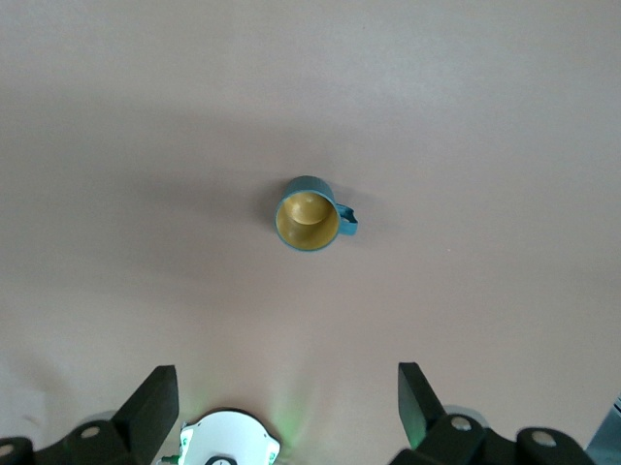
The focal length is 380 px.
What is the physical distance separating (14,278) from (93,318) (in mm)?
136

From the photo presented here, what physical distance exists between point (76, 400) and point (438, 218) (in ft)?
2.373

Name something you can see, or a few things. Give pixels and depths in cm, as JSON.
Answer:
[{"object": "cup", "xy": [309, 214], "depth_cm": 54.9}]

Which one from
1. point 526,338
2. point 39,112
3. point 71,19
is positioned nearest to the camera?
point 71,19

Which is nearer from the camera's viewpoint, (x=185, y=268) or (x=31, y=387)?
(x=185, y=268)

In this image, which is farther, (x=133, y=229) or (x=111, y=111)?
(x=133, y=229)

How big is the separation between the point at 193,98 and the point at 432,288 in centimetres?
45.2

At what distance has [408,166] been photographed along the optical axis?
53.0 cm

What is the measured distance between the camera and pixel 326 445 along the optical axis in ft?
2.363

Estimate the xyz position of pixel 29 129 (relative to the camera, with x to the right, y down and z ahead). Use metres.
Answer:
(-0.395, -0.146, 0.518)

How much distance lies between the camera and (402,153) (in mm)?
525

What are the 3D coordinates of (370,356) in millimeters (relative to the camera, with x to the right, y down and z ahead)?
(99, 212, 646)

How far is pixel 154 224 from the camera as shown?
566mm

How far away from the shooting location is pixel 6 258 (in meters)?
0.589

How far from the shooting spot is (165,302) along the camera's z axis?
2.015 feet

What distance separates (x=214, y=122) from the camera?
0.513m

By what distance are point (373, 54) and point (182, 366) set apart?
0.586 metres

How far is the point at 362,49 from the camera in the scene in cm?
47.9
